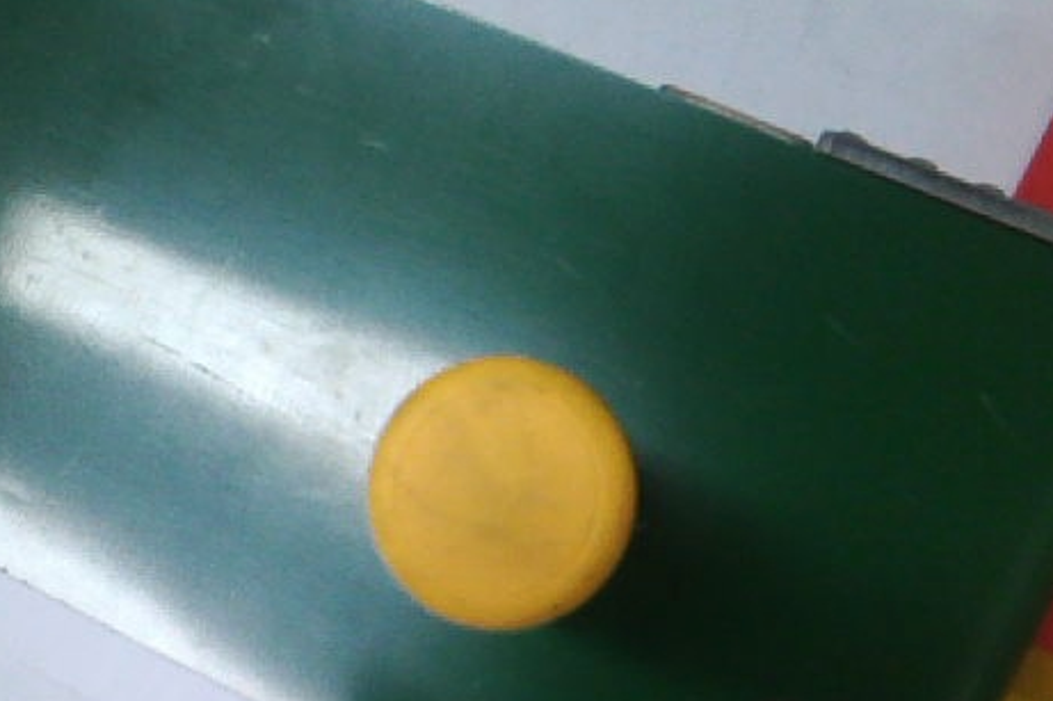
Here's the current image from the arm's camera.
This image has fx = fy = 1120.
Prompt: how wide the yellow button is?
Response: Roughly 3.5 cm.

